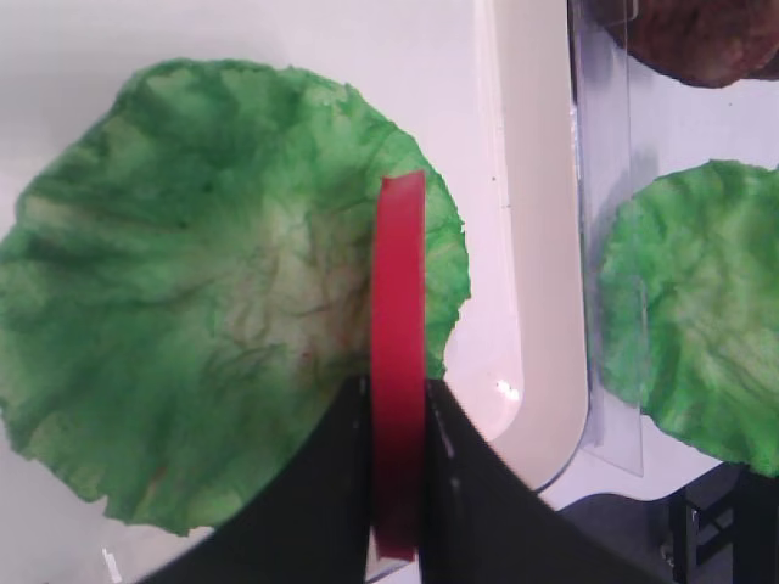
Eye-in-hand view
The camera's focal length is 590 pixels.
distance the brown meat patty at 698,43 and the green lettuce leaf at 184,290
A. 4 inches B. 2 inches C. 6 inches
C
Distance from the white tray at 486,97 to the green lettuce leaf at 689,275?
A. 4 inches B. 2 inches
A
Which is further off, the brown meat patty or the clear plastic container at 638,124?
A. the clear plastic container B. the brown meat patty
A
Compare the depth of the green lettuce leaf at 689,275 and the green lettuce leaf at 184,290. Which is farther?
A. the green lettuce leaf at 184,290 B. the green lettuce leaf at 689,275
B
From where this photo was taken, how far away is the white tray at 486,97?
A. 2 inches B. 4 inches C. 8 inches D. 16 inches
C
